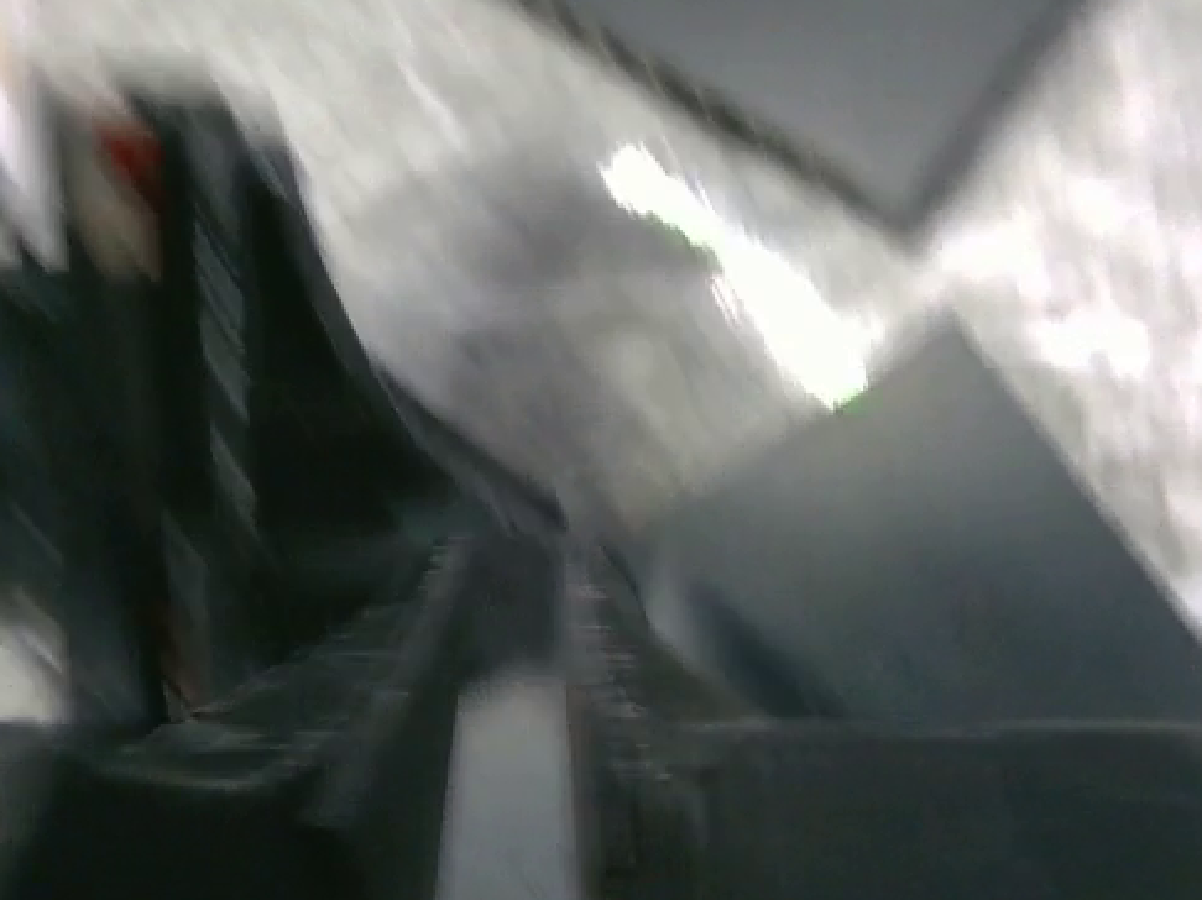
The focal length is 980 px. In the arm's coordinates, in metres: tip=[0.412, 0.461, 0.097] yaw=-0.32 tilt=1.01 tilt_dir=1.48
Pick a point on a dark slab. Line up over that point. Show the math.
Dark slab: at (849, 3)
Where the gripper would land: (560, 559)
Error right in the image ≈ 0.050 m
Error up in the image ≈ 0.108 m
Image right, in the arm's axes = (cos(yaw), sin(yaw)) = (cos(-0.32), sin(-0.32)) = (0.949, -0.315)
Image up, in the arm's axes = (-sin(yaw), cos(yaw)) = (0.315, 0.949)
Move = error right × image right + error up × image up = 0.050 × (0.949, -0.315) + 0.108 × (0.315, 0.949) = (0.081, 0.087) m
Target = tip + move = (0.412, 0.461) + (0.081, 0.087) = (0.493, 0.548) m
Distance to move = √(0.081² + 0.087²) = 0.119 m
Lined up before moving (within 0.02 m)? 0.119 ≥ 0.02, so no
